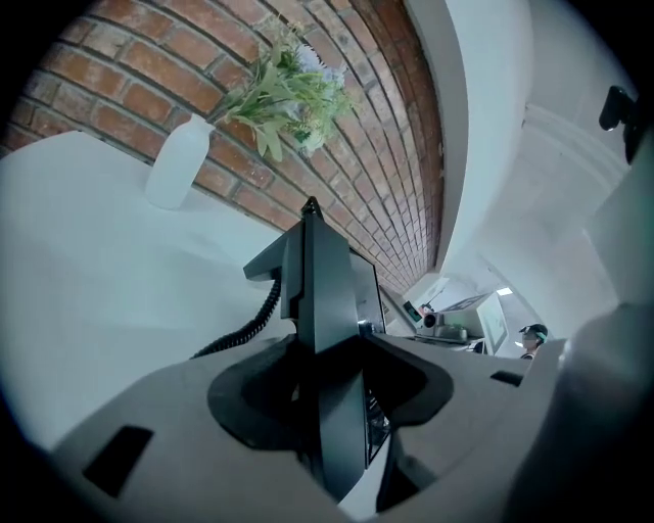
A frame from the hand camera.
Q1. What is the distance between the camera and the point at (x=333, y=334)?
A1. ~3.8 inches.

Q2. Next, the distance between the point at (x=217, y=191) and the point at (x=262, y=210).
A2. ~4.6 inches.

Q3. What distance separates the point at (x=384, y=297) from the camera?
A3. ~44.8 inches.

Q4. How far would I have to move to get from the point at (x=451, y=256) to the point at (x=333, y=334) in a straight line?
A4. ~84.1 inches.

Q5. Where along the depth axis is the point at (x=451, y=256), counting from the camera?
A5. ~63.3 inches.

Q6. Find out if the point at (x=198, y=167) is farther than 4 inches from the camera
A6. Yes.

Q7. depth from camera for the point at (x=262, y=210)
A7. ~14.2 inches.

